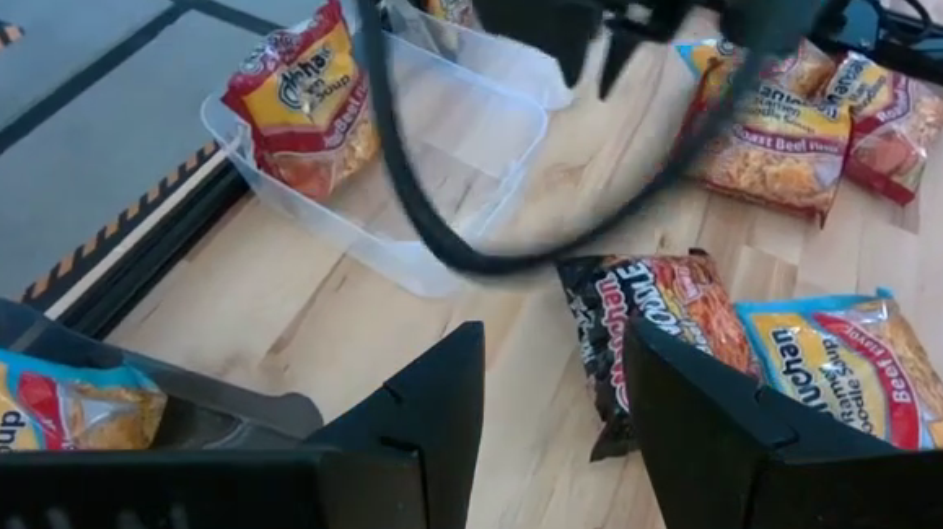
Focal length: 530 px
Relative to where the hand is now, is the packet @ <54, 407> left or right? Answer: Left
Would a 23 centimeters advance of the TCP along its approach vector fall short of the packet @ <54, 407>? Yes or no? Answer: No
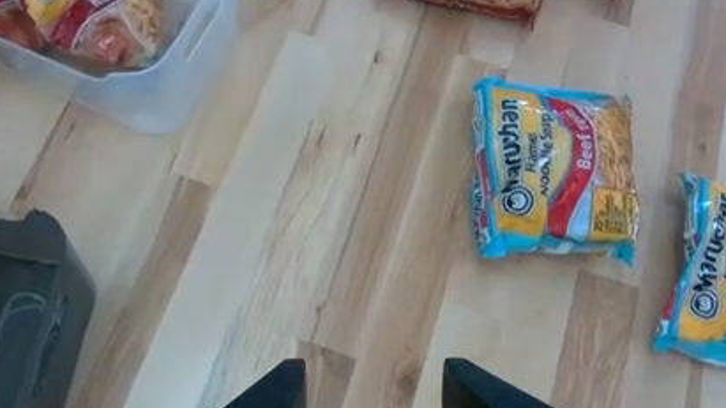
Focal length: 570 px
Relative to where the hand is now, is the dark bin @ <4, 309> left or right? Answer: Left
Would a 10 centimeters advance of the TCP along its approach vector fall short of the dark bin? Yes or no? Answer: Yes
